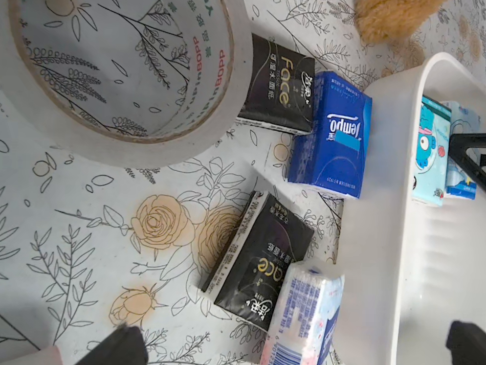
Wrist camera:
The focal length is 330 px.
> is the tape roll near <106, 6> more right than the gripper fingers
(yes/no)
no
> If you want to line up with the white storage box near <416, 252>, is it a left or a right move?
right
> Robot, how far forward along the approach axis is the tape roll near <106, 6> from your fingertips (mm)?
108 mm
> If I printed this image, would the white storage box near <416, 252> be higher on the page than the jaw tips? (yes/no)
yes
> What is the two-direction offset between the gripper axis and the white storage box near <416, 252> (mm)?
131 mm right and 154 mm down
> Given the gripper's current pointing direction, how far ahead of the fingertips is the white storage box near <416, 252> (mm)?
200 mm
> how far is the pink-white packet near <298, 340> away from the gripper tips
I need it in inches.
4 in
